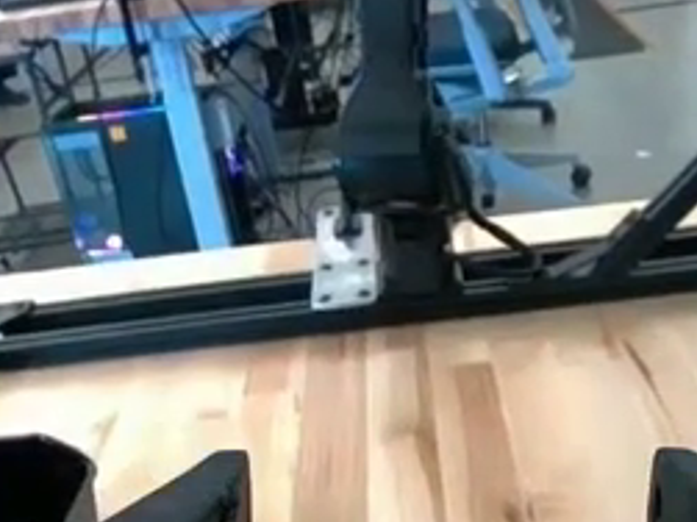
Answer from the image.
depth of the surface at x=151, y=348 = 70.4 cm
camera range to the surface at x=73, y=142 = 252.2 cm
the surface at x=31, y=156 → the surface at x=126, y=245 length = 112.9 cm
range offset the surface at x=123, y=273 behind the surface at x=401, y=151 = 23.3 cm
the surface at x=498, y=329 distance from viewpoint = 66.2 cm
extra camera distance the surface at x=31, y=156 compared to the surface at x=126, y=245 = 90.8 cm
